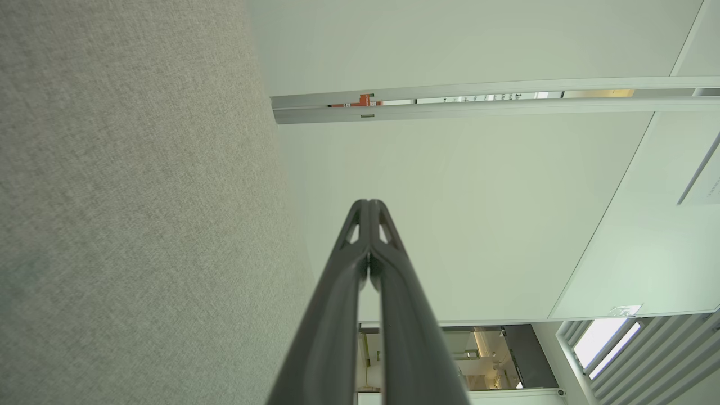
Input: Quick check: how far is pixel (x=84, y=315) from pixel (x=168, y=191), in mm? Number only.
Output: 82
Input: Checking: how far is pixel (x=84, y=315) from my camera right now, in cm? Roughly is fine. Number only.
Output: 13
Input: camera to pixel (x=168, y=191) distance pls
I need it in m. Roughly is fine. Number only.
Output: 0.18
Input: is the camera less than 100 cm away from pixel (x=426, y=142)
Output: Yes
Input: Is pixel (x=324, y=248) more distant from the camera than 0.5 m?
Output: Yes
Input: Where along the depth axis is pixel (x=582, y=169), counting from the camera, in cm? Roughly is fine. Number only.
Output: 74
